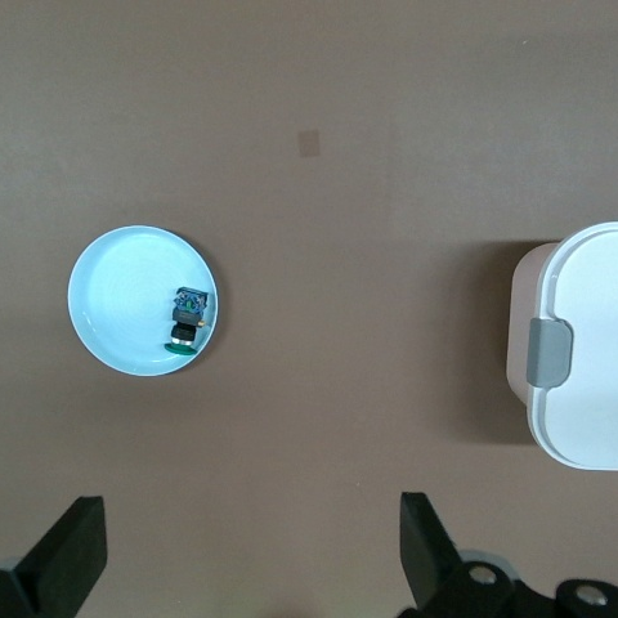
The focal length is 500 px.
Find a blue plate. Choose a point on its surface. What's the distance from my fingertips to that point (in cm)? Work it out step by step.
Where the fingertips would meet: at (255, 503), depth ~ 16.4 cm
Blue plate: at (126, 276), depth ~ 61.4 cm
Forward = object depth - fingertip depth = 61.4 - 16.4 = 45.0 cm
Right of the fingertips ~ -18.7 cm
Down from the fingertips ~ -11.0 cm
Straight-line distance = sqrt(forward**2 + right**2 + down**2) = sqrt(45.0**2 + (-18.7)**2 + (-11.0)**2) = 50.0 cm
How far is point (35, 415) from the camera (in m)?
0.654
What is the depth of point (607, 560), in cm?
65.3
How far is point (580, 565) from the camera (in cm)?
65.6
